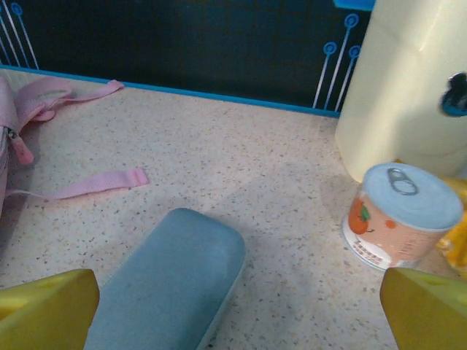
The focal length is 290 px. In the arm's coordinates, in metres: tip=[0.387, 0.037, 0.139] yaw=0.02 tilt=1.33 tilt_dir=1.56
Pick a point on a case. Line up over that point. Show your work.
Case: at (167, 284)
Spot straight below the gripper: below the picture
Gap right in the picture ≈ -0.038 m
Gap up in the picture ≈ 0.047 m
Picture right, in the arm's axes = (cos(yaw), sin(yaw)) = (cos(0.02), sin(0.02)) = (1.000, 0.020)
Picture up, in the arm's axes = (-sin(yaw), cos(yaw)) = (-0.020, 1.000)
Move = gap right × picture right + gap up × picture up = -0.038 × (1.000, 0.020) + 0.047 × (-0.020, 1.000) = (-0.039, 0.046) m
New position = tip + move = (0.387, 0.037) + (-0.039, 0.046) = (0.348, 0.083) m
Length of the move = √((-0.039)² + 0.046²) = 0.060 m
Lined up to begin with (within 0.02 m)? 0.060 ≥ 0.02, so no
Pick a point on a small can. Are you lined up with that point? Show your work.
Small can: at (401, 216)
Spot straight below the gripper: below the picture
Gap right in the picture ≈ 0.131 m
Gap up in the picture ≈ 0.097 m
Picture right, in the arm's axes = (cos(yaw), sin(yaw)) = (cos(0.02), sin(0.02)) = (1.000, 0.020)
Picture up, in the arm's axes = (-sin(yaw), cos(yaw)) = (-0.020, 1.000)
Move = gap right × picture right + gap up × picture up = 0.131 × (1.000, 0.020) + 0.097 × (-0.020, 1.000) = (0.129, 0.100) m
New position = tip + move = (0.387, 0.037) + (0.129, 0.100) = (0.516, 0.137) m
Length of the move = √(0.129² + 0.100²) = 0.163 m
Lined up (within 0.02 m)? 0.163 ≥ 0.02, so no
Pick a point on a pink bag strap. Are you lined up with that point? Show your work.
Pink bag strap: at (95, 182)
Spot straight below the gripper: below the picture
Gap right in the picture ≈ -0.137 m
Gap up in the picture ≈ 0.173 m
Picture right, in the arm's axes = (cos(yaw), sin(yaw)) = (cos(0.02), sin(0.02)) = (1.000, 0.020)
Picture up, in the arm's axes = (-sin(yaw), cos(yaw)) = (-0.020, 1.000)
Move = gap right × picture right + gap up × picture up = -0.137 × (1.000, 0.020) + 0.173 × (-0.020, 1.000) = (-0.140, 0.170) m
New position = tip + move = (0.387, 0.037) + (-0.140, 0.170) = (0.247, 0.207) m
Length of the move = √((-0.140)² + 0.170²) = 0.220 m
Lined up (within 0.02 m)? 0.220 ≥ 0.02, so no
